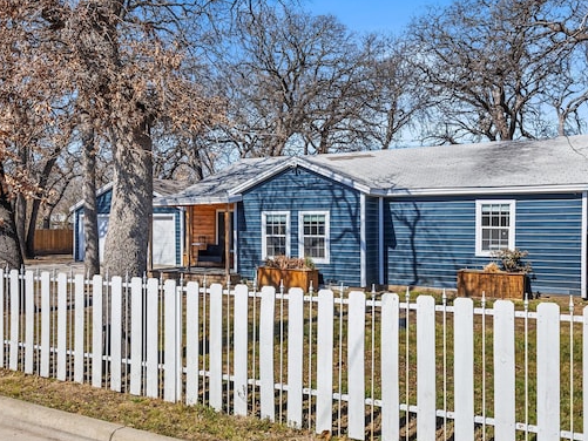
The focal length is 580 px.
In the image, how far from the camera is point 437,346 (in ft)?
26.4

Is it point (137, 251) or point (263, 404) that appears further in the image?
point (137, 251)

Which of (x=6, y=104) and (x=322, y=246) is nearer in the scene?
(x=6, y=104)

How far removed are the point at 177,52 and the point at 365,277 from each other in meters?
9.33

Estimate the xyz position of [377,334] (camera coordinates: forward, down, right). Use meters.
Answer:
(8.67, 1.71, 1.25)

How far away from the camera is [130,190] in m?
8.06

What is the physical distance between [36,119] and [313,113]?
24.3 m

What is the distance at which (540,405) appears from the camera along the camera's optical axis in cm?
402

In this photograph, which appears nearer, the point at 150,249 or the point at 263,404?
the point at 263,404

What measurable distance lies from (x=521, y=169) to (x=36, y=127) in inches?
479

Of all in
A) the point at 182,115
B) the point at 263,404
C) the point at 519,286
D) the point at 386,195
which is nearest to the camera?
the point at 263,404

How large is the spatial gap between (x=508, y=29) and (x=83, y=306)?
12.5m

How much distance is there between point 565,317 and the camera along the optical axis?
158 inches

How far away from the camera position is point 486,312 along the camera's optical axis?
14.3 feet

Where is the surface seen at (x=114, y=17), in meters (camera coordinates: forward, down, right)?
(7.75, -2.74, -2.42)

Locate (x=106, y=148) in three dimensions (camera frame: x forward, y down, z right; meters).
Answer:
(10.11, -1.27, -3.30)

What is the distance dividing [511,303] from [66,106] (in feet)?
22.3

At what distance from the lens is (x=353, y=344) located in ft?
15.2

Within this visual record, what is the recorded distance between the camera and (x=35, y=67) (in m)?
7.51

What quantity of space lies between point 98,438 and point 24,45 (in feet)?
18.0

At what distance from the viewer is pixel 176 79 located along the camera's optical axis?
781cm

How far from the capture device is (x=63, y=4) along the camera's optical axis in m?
8.01

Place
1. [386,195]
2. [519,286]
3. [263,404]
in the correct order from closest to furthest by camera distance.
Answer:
[263,404]
[519,286]
[386,195]
